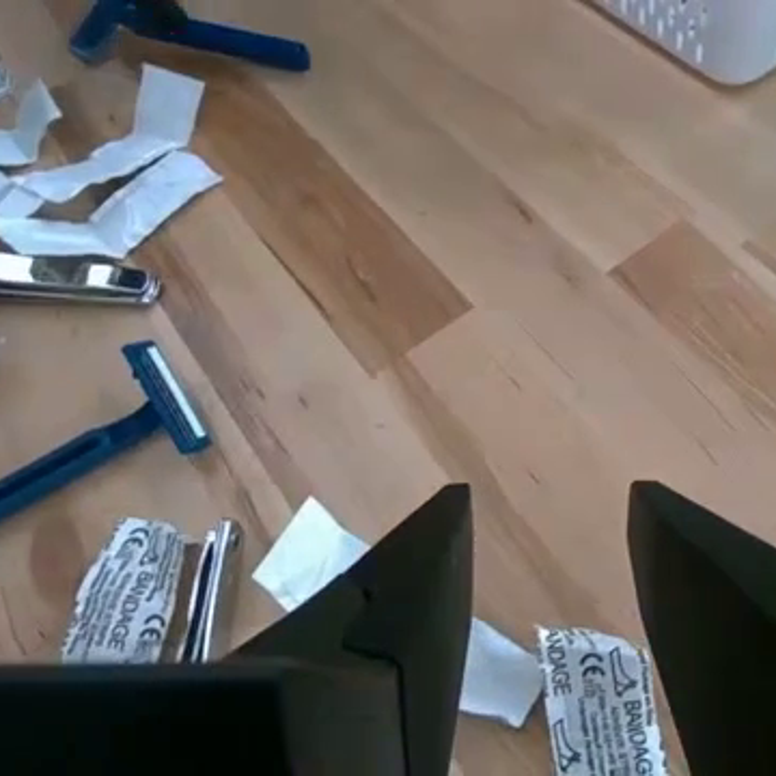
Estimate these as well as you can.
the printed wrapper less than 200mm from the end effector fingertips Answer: yes
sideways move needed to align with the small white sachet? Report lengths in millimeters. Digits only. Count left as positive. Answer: 65
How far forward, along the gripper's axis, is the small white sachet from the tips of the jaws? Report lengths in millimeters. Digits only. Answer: 73
